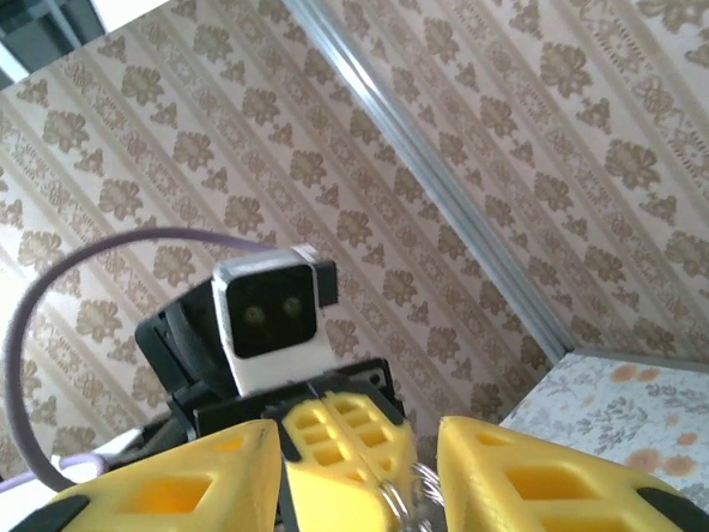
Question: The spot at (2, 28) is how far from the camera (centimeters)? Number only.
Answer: 245

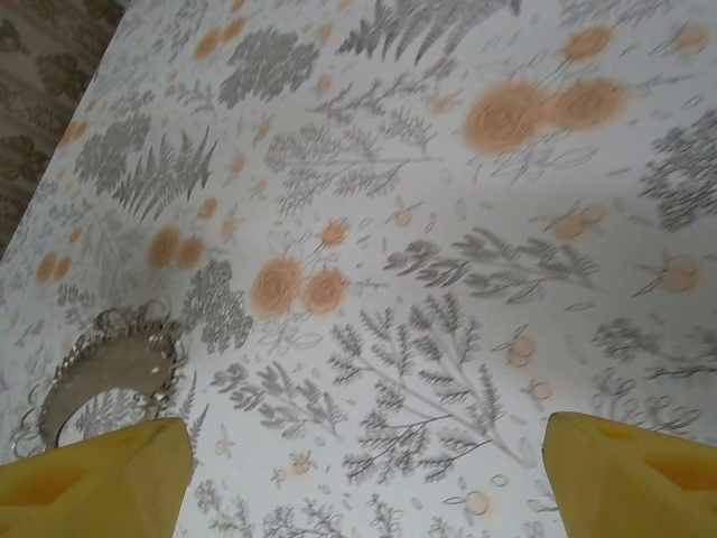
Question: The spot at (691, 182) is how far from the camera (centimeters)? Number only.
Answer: 18

